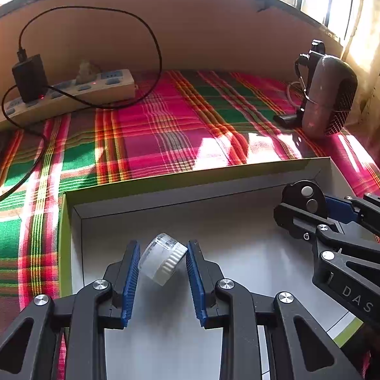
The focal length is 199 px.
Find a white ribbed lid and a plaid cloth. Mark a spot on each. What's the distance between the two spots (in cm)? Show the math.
White ribbed lid: at (162, 259), depth ≈ 10.0 cm
Plaid cloth: at (162, 131), depth ≈ 20.9 cm
Gap across the image ≈ 10.3 cm
Depth gap = 20.9 - 10.0 = 10.9 cm
Total distance = √(gap across the image² + depth gap²) = √(10.3² + 10.9²) = 15.0 cm
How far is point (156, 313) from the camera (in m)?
0.107
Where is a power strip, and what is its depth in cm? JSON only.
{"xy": [59, 96], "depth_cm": 22.4}
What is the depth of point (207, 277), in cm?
8.2
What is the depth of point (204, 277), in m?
0.082
